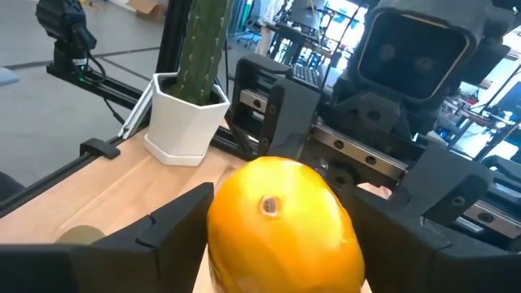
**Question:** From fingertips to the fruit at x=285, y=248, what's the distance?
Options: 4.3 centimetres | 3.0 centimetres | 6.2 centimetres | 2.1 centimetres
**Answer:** 4.3 centimetres

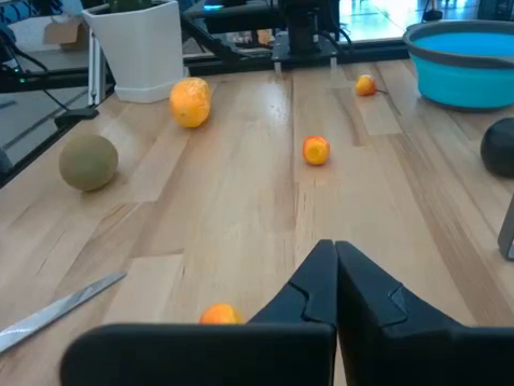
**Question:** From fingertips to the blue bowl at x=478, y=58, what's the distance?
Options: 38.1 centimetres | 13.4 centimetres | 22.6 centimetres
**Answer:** 38.1 centimetres

